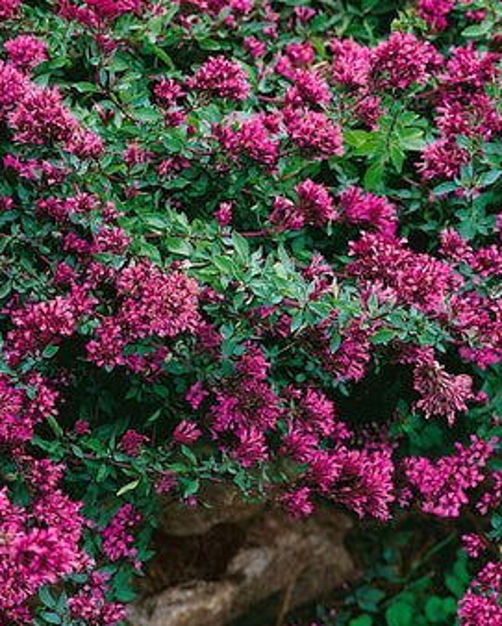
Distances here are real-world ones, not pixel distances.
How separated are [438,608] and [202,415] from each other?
104cm

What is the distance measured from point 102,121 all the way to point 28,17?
0.30m

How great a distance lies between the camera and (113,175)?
2506 millimetres

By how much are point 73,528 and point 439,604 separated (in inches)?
55.0

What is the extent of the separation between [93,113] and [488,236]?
2.84 feet

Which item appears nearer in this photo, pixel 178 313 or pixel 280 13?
pixel 178 313

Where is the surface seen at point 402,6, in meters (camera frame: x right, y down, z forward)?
(0.35, -0.71, 3.13)

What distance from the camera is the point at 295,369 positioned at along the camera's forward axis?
274cm

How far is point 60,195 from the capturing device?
2.48m

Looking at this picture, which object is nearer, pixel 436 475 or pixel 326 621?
pixel 436 475

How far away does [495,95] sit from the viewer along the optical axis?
2.76 meters

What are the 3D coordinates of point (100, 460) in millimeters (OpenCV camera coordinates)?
(-280, 275, 2505)

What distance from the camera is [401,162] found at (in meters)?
2.60

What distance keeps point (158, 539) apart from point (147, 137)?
41.2 inches

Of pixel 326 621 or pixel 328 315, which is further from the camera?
pixel 326 621

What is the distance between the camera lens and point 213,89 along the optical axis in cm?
256

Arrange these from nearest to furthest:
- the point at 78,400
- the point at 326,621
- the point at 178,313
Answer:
the point at 178,313 < the point at 78,400 < the point at 326,621

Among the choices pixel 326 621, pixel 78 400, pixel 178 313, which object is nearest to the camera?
pixel 178 313

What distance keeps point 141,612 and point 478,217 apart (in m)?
1.18

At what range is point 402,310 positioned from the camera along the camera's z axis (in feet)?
7.66

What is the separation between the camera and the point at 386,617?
3366 millimetres

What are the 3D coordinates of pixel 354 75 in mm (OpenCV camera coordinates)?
(198, -455, 2589)

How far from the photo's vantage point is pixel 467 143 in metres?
2.69
